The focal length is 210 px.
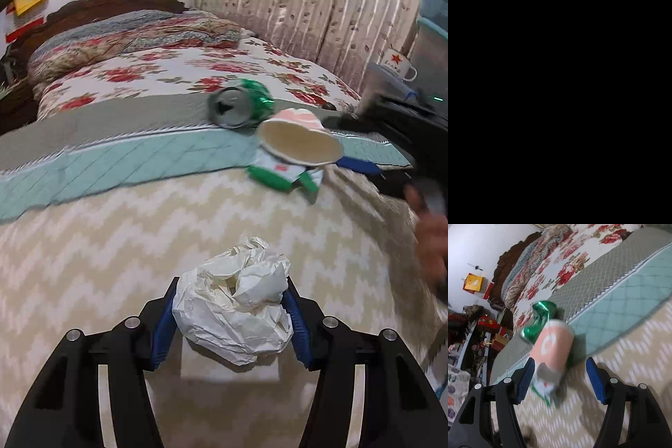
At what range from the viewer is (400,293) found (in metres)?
0.149

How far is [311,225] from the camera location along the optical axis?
0.175 meters

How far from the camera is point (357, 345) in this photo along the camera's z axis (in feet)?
0.188

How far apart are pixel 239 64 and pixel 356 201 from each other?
2.910 feet

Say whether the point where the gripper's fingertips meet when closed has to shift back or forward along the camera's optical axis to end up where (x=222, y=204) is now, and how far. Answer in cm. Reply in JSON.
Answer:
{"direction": "forward", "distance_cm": 4.2}

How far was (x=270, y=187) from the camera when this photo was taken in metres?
0.194

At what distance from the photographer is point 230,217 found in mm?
165

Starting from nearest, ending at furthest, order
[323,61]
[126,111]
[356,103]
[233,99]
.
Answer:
[233,99]
[126,111]
[356,103]
[323,61]

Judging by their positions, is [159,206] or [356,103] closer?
[159,206]

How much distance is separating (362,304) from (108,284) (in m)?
0.190

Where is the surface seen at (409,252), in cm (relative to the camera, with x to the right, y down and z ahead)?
(22.7, 3.2, 18.4)

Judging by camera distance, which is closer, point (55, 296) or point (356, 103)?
point (55, 296)

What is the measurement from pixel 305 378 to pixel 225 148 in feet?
0.729

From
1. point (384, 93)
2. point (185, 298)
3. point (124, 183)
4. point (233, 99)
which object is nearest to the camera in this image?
point (185, 298)

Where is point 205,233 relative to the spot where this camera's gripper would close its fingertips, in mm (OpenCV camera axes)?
(-19, -33, 23)

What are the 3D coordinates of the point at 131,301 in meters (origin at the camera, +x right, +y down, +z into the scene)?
(-0.057, 0.047, 0.114)

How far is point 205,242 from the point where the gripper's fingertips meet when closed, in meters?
0.037

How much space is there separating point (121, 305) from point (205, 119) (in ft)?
0.789

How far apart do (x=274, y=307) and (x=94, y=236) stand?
128 millimetres

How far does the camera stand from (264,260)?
0.102 m

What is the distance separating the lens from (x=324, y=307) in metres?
0.132

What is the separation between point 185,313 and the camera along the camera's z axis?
8.6 centimetres

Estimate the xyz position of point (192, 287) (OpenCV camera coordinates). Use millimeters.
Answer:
(-14, 28, 91)

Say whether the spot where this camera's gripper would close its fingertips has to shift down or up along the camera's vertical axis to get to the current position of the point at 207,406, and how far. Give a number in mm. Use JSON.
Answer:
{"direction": "down", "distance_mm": 62}

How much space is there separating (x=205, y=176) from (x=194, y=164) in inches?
0.80

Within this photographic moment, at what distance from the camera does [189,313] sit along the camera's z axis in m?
0.086
